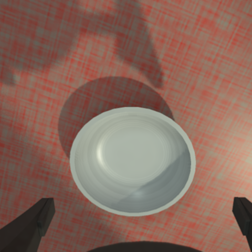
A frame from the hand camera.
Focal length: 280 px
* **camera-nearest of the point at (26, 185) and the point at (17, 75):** The point at (17, 75)
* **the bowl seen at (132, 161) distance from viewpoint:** 20 cm
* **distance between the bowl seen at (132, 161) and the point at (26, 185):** 8 cm
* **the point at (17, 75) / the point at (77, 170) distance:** 7 cm
